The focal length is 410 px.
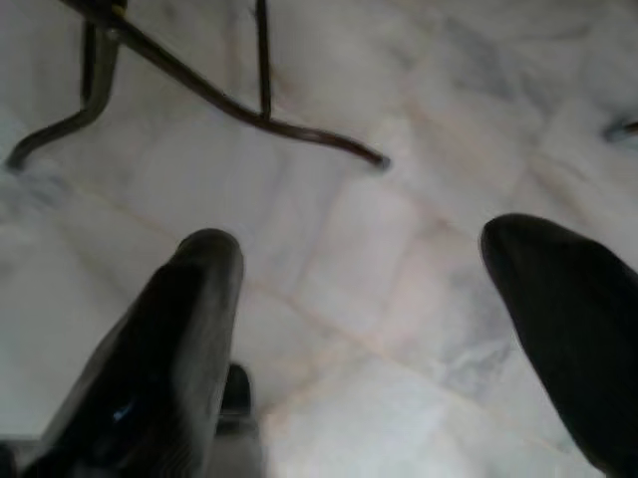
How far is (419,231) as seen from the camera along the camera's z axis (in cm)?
70.6

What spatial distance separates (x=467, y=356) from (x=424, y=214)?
25.0cm

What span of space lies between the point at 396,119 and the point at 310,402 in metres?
0.541

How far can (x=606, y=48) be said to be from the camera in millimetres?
836

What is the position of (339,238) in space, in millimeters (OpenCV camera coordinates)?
(32, 5, 682)

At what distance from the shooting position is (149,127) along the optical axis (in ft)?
2.488

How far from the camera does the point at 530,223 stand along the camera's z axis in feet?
0.297

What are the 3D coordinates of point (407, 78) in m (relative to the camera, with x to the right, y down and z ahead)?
(0.176, -0.319, 0.813)

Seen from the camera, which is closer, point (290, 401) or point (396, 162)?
point (290, 401)

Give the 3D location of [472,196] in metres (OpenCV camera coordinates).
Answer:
(0.289, -0.074, 0.766)

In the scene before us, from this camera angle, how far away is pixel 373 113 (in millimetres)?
790

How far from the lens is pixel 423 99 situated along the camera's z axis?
80.8cm

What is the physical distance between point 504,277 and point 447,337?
0.618 meters

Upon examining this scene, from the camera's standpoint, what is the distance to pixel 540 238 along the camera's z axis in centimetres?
8.3

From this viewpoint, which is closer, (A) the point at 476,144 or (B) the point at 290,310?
(B) the point at 290,310

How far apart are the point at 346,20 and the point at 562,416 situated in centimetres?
89.6

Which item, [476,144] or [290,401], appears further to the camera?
[476,144]

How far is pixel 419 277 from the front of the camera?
2.236ft

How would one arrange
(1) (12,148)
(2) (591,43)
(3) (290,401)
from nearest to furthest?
(3) (290,401) → (1) (12,148) → (2) (591,43)

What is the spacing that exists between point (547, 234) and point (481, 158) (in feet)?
2.547

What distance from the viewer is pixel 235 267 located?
0.094m

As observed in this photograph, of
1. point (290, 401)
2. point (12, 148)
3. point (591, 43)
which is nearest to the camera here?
point (290, 401)

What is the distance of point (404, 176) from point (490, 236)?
2.188ft
